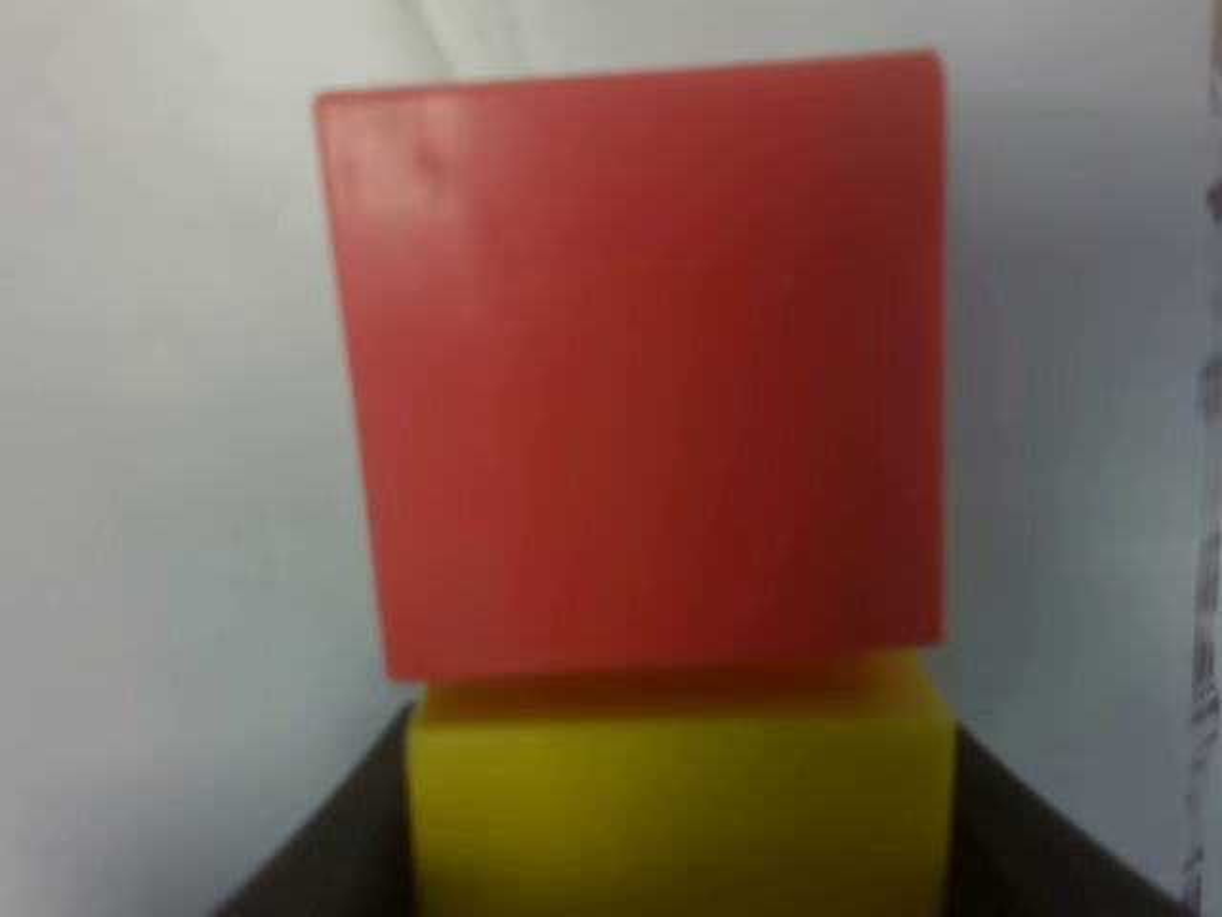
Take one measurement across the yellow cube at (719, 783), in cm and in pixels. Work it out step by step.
Physical size ≈ 4.3 cm
Endpoints: (407, 783), (951, 783)
Apparent size = 951 - 407 = 544 px
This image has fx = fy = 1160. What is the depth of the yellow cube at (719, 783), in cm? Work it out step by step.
Depth = focal length × physical size / apparent size = 1160 × 4.3 / 544 = 9.2 cm
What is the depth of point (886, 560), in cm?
8.2
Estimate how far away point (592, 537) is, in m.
0.081
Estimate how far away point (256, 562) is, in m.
0.116
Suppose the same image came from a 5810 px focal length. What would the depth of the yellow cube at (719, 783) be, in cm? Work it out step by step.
Depth = focal length × physical size / apparent size = 5810 × 4.3 / 544 = 45.9 cm
